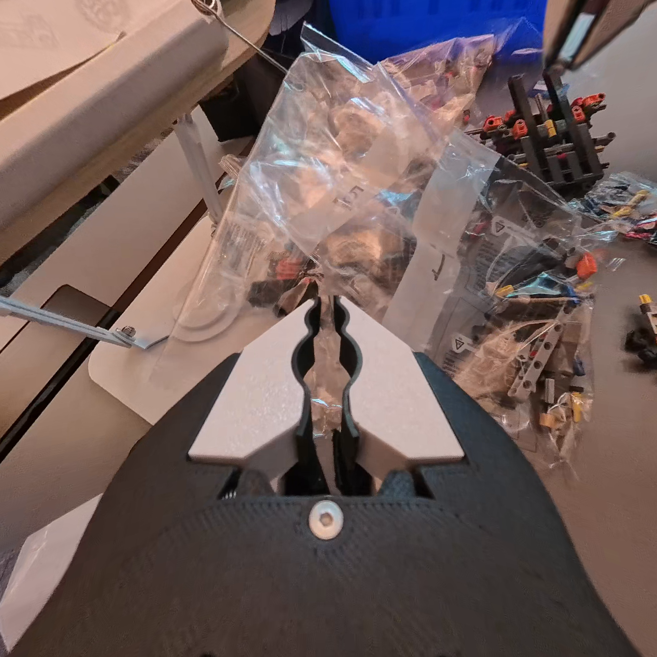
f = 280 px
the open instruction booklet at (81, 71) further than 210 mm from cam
Nope
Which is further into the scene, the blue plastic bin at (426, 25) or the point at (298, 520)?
blue plastic bin at (426, 25)
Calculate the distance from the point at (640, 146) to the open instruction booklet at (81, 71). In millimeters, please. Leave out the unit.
425
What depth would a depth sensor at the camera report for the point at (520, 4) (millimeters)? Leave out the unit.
300
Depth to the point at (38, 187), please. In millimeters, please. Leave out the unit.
112
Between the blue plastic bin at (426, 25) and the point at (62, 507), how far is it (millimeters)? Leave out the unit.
633
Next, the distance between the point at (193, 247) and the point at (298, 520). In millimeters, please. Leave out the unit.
328
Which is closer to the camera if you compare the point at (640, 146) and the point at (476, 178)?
point at (476, 178)
